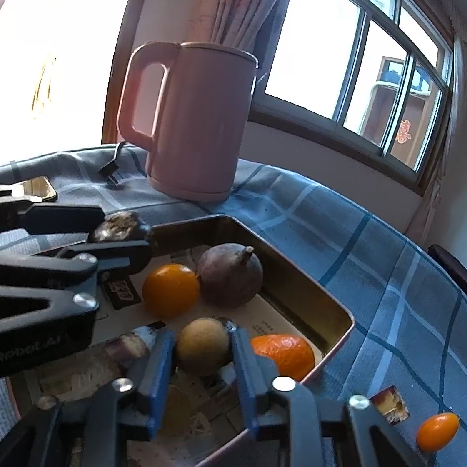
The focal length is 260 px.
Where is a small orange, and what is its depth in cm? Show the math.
Location: (171, 288)
Edge pixels: (144, 303), (196, 277)
Size in the image = √((196 − 144)² + (303 − 277)²) = 58 px
Real size ≈ 4.0 cm
Depth = focal length × real size / size in the image = 260 × 4.0 / 58 = 17.9 cm
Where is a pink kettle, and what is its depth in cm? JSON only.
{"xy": [192, 146], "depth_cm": 31.3}
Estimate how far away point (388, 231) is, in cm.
30.8
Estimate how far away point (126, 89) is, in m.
0.272
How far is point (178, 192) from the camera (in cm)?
34.3
